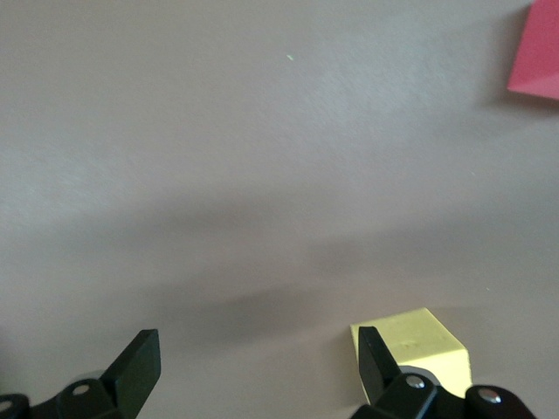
(1) From the camera's view, can you rule out the red block at (534, 76) being to the left of the yellow block at (417, 340)?
Options: no | yes
Solution: yes
(2) Splitting the photo into two halves along a vertical line through the gripper, is the red block at (534, 76) missing from the left or right part?
Options: left | right
Solution: left
(3) If a level laser beam moves downward across the image from its top, which of the yellow block at (417, 340) or the red block at (534, 76) does it cross first?
Options: the red block | the yellow block
Solution: the red block
(4) If this photo were flipped horizontally, which side would the yellow block at (417, 340) be on, right or left?
Options: right | left
Solution: left
